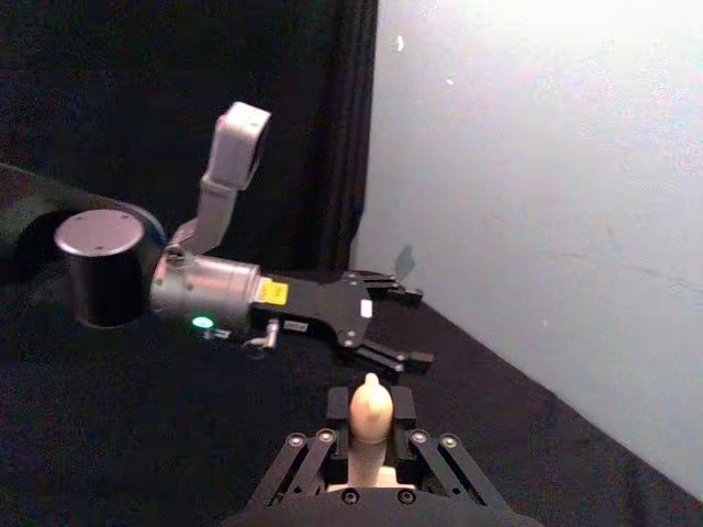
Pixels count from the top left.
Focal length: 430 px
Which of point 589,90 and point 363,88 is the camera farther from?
point 363,88
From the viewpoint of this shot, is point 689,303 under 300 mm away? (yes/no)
no
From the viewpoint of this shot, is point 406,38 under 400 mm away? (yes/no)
no
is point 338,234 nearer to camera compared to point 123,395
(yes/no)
no
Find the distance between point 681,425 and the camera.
around 399 mm
